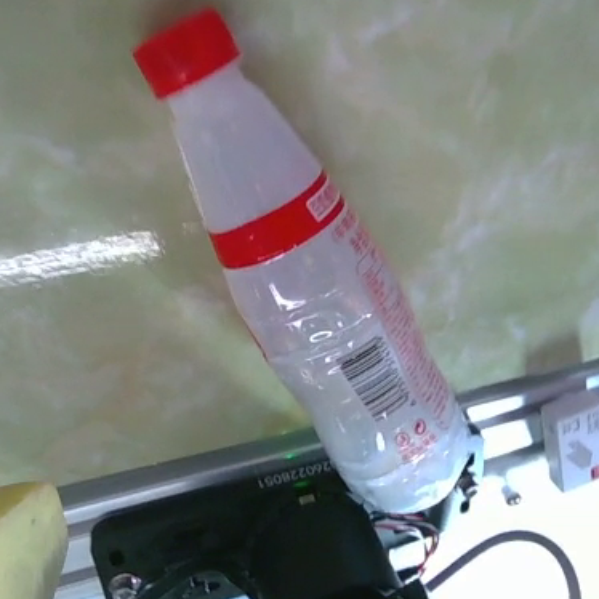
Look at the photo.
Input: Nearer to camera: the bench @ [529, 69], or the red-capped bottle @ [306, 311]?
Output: The red-capped bottle is nearer the lens.
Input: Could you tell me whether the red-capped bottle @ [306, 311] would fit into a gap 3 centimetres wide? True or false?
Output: false
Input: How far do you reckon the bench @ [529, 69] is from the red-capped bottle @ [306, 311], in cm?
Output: The distance is about 13.6 centimetres.
